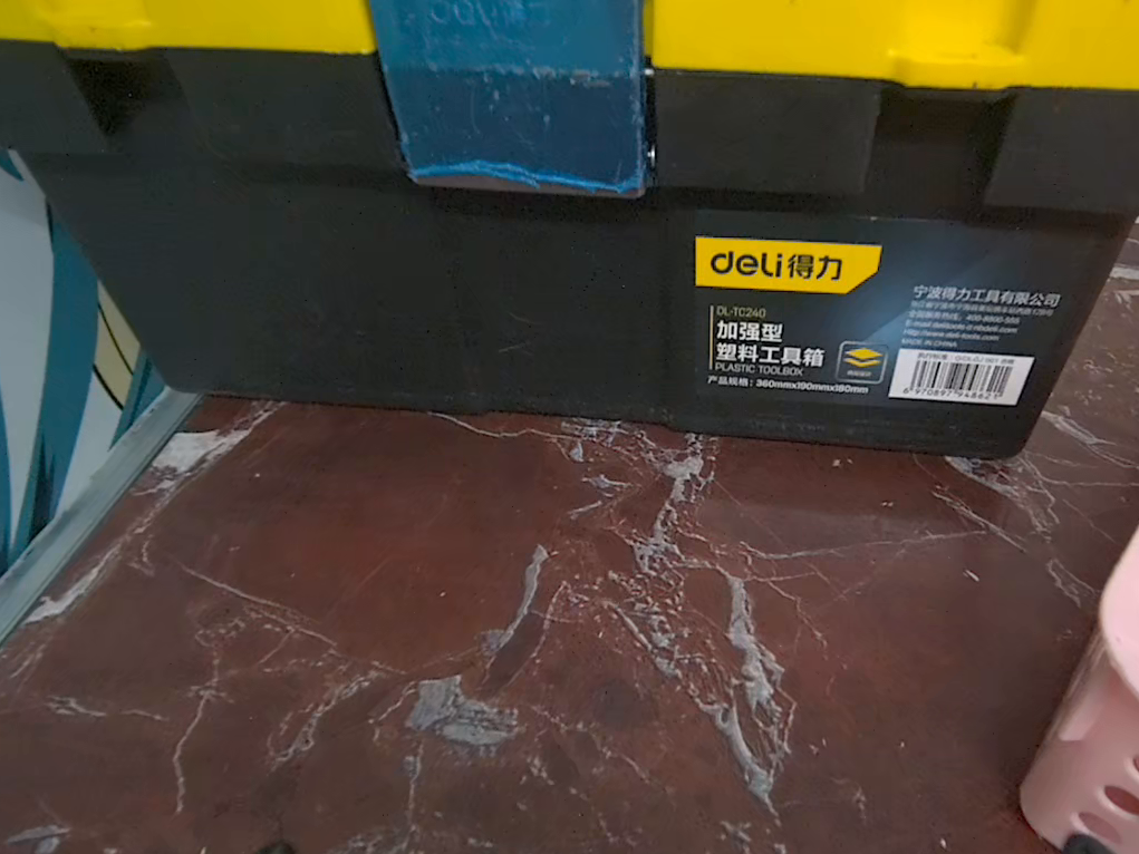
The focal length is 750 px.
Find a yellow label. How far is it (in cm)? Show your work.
Position in the image: (732, 262)
Opposite edges: (696, 260), (877, 270)
Apparent size = √((877 − 696)² + (270 − 260)²) = 181 px
Actual size ≈ 5.4 cm
Distance from the camera = focal length × actual size ÷ apparent size = 750 × 5.4 ÷ 181 = 22.4 cm
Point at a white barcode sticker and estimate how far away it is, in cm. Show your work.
Position in the image: (971, 378)
Opposite edges: (894, 373), (1025, 381)
Apparent size = √((1025 − 894)² + (381 − 373)²) = 131 px
Actual size ≈ 4.2 cm
Distance from the camera = focal length × actual size ÷ apparent size = 750 × 4.2 ÷ 131 = 24.0 cm
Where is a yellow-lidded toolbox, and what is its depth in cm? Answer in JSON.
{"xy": [554, 30], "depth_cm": 17.3}
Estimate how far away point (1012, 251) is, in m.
0.211
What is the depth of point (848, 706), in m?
0.210
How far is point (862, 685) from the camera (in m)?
0.215
